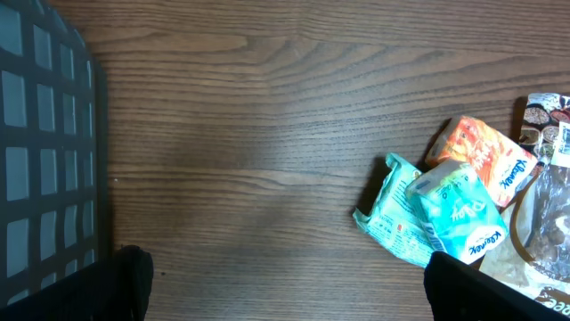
Along the approach direction, how far must the gripper still advance to reach the brown bag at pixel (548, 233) (inches)? A rough figure will do.

Around 5 inches.

Along the approach direction, how far must the gripper still advance to reach the orange packet (inches)? A rough figure will do.

Around 6 inches.

Along the approach direction, how far must the gripper still advance to reach the teal packets (inches)? A rough figure will do.

Around 4 inches.

Is the teal packets sitting left or right of the fingertips?

Right.

